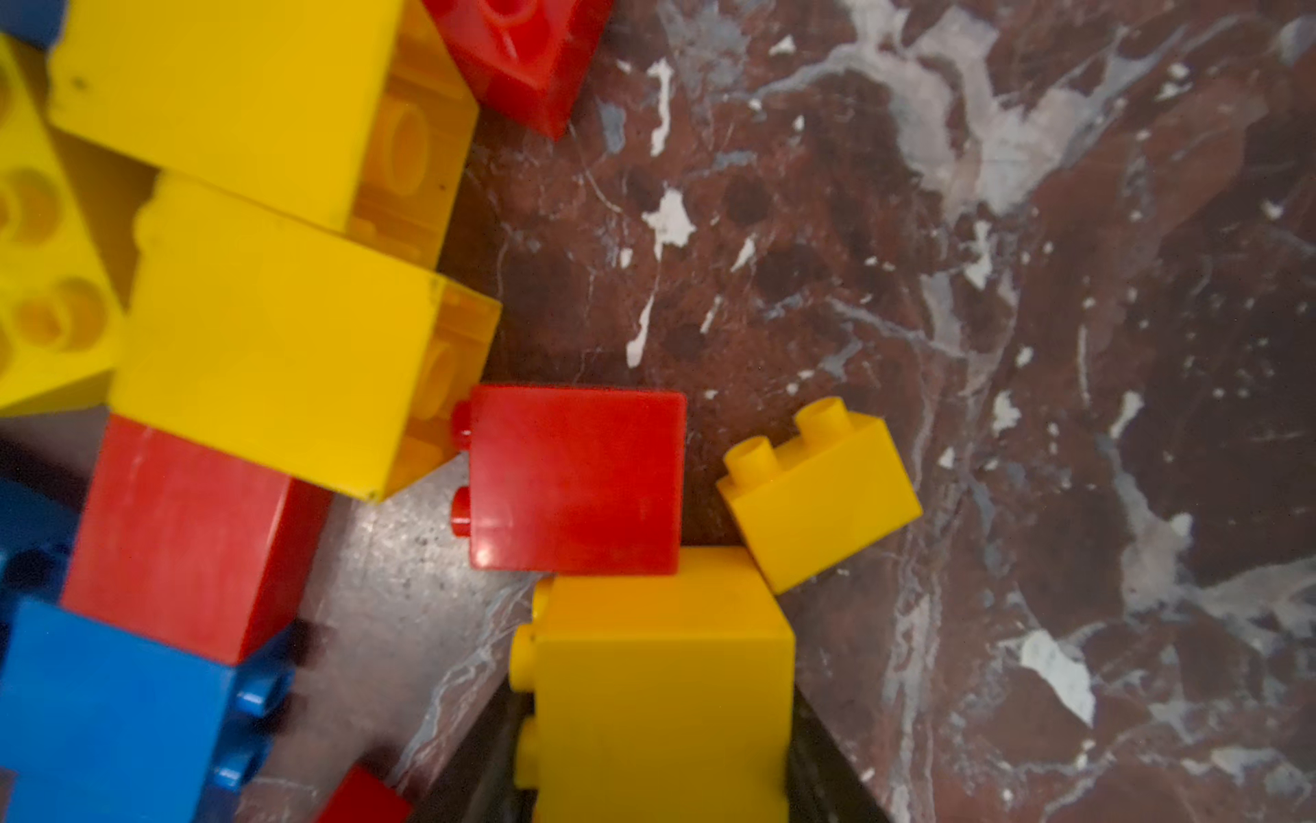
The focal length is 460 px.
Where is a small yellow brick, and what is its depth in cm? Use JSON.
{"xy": [820, 490], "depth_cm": 8.6}
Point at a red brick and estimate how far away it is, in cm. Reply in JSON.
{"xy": [574, 476], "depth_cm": 8.1}
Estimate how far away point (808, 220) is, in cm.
9.5
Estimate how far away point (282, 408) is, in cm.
6.4
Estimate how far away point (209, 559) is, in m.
0.082
